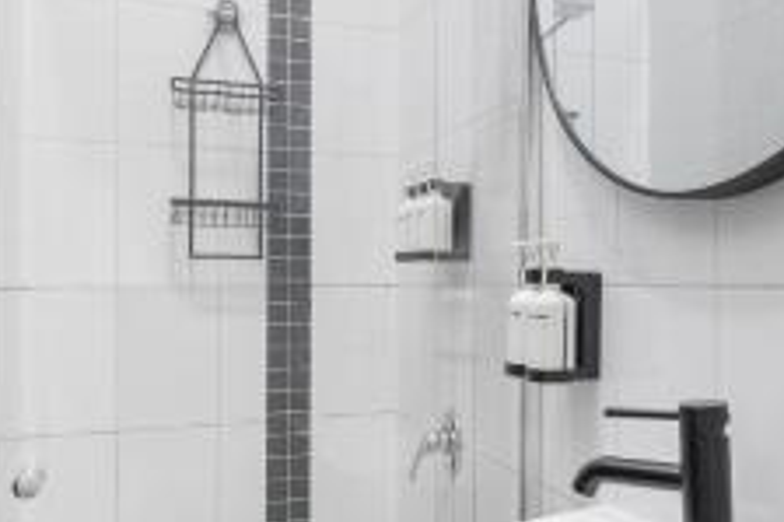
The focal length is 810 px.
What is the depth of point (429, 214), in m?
1.66
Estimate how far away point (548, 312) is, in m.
1.20
